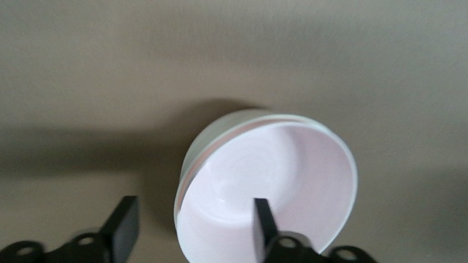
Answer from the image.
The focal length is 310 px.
Aligning the TCP with the white bowl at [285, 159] requires a shift to the right.
In this image, the depth of the white bowl is roughly 9.0in.
